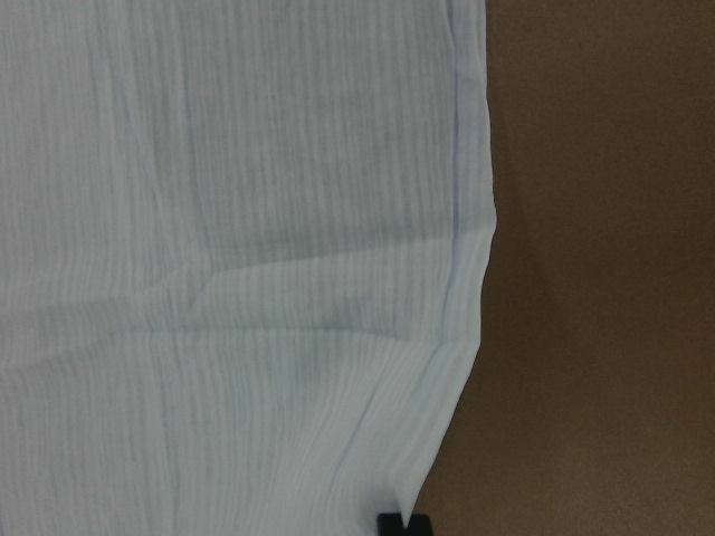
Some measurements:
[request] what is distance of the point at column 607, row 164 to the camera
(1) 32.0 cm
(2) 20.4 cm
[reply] (2) 20.4 cm
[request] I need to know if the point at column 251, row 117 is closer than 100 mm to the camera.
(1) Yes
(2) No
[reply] (2) No
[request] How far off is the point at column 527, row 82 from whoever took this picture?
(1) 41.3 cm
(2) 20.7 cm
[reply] (2) 20.7 cm
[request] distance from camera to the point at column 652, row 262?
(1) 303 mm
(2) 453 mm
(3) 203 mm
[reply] (3) 203 mm
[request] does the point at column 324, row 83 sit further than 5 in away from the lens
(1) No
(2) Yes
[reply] (2) Yes
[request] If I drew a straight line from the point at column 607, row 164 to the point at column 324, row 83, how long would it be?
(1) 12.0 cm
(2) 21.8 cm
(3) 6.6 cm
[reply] (1) 12.0 cm
